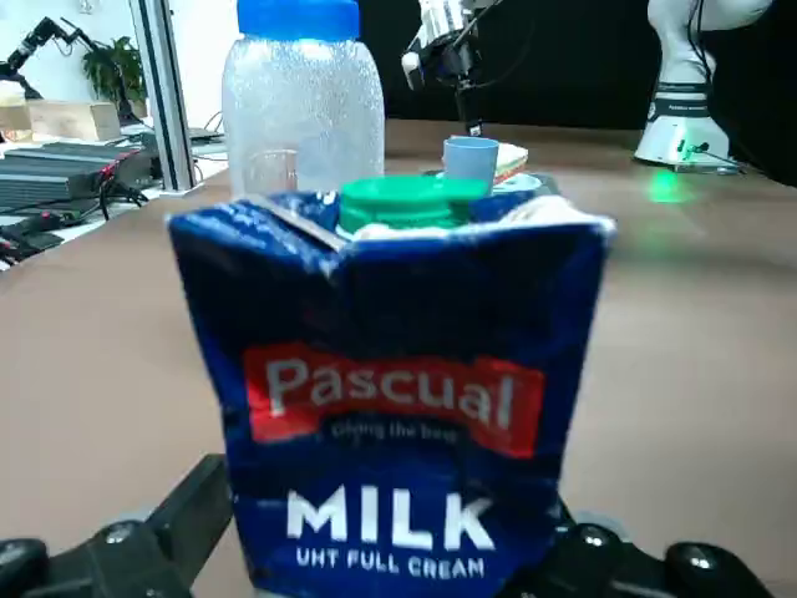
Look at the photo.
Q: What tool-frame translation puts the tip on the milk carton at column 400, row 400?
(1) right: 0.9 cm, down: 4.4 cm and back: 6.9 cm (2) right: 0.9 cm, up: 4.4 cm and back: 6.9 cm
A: 2
